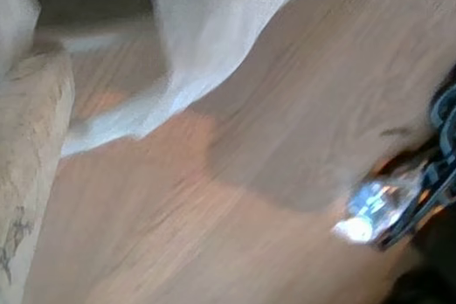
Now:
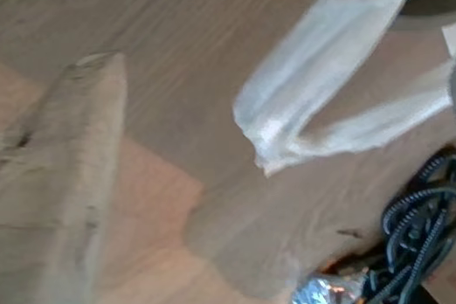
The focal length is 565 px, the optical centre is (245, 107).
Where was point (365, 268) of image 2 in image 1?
[423, 162]
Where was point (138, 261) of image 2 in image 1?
[168, 203]
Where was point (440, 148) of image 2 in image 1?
out of view
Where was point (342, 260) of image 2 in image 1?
[396, 159]
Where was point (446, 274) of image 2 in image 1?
out of view
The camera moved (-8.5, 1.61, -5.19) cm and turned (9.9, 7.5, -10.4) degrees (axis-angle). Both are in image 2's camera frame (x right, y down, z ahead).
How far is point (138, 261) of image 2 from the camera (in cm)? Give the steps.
Same point in image 1: (168, 203)
Lens distortion: small
With the camera's turn undone = (168, 203) rotated by (-9.9, -7.5, 10.4) degrees = (59, 288)
Disparity in x = 59 - 138 = -79 px
Pixels from centre = 59 - 245 = -186 px
Depth = (focal length × move right - pixels from centre × move ahead) / disparity = (565 × (-8.5) - (-186) × (-5.19)) / (-79) = (-4802.5 - 965.34) / (-79) = -5767.84 / (-79) = 73.0 cm
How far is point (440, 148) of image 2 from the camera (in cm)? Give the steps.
Same point in image 1: out of view, so can't triangulate
Estimated depth ≈ 105.2 cm
